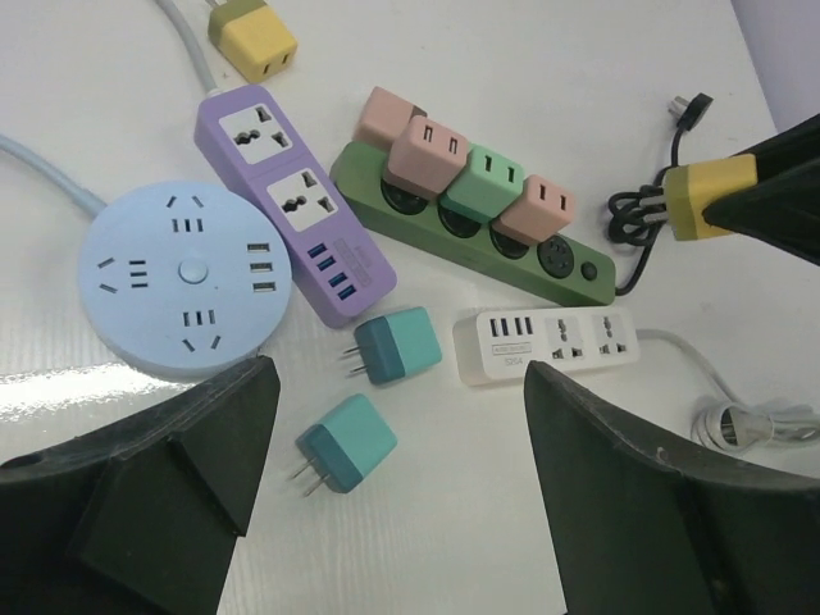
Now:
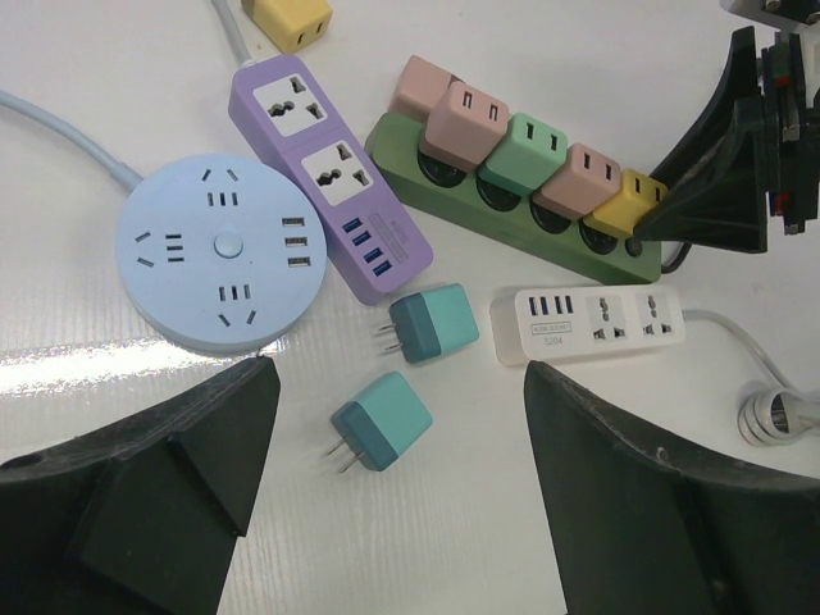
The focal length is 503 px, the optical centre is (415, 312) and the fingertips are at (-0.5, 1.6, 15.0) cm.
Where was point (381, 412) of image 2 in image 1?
[346, 434]
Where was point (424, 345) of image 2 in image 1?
[388, 367]
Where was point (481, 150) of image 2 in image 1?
[441, 181]
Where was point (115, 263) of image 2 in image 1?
[77, 289]
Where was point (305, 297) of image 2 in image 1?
[270, 322]
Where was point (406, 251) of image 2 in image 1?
[370, 276]
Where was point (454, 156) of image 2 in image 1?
[416, 186]
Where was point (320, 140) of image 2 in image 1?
[286, 168]
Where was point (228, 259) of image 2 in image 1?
[193, 284]
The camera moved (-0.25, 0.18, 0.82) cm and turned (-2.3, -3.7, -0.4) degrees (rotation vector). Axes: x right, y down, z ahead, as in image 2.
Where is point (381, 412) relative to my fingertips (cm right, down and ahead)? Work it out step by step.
In image 1: (346, 434)
Lens distortion: small
Without the rotation = (346, 434) rotated by (2.3, 3.7, 0.4) degrees = (379, 412)
Disparity in x = 379 - 381 = -2 px, too small to triangulate
Estimated depth: about 28.8 cm
Right of the camera = (x - centre x) * depth / focal length = (381 - 415) * 28.8 / 503 = -1.9 cm
Down from the camera = (y - centre y) * depth / focal length = (412 - 312) * 28.8 / 503 = 5.7 cm
From the fingertips = (right, down, depth) - fingertips = (-1.9, 5.7, 28.8) - (-0.5, 1.6, 15.0) = (-1.4, 4.1, 13.8) cm
Would the fingertips close on that exact spot? no
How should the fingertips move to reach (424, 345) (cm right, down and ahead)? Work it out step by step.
In image 1: (388, 367)
Lens distortion: small
Without the rotation = (388, 367) rotated by (2.3, 3.7, 0.4) degrees = (420, 347)
Disparity in x = 420 - 424 = -4 px, too small to triangulate
Estimated depth: about 30.7 cm
Right of the camera = (x - centre x) * depth / focal length = (424 - 415) * 30.7 / 503 = 0.5 cm
Down from the camera = (y - centre y) * depth / focal length = (345 - 312) * 30.7 / 503 = 2.0 cm
From the fingertips = (right, down, depth) - fingertips = (0.5, 2.0, 30.7) - (-0.5, 1.6, 15.0) = (1.0, 0.4, 15.7) cm
Would the fingertips close on that exact spot? no
